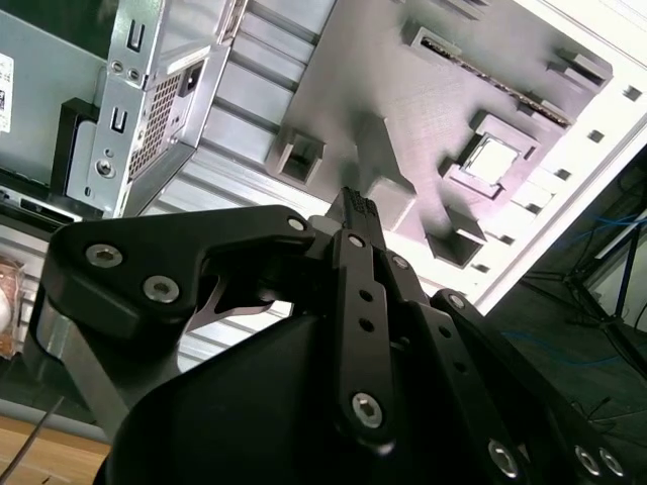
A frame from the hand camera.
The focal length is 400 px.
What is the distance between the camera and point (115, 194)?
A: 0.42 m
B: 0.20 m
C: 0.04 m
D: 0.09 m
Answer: B
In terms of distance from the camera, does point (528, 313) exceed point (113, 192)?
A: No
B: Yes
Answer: B
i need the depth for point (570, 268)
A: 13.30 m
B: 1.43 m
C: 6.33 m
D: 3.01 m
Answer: B
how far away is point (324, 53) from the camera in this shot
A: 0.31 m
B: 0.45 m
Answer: A
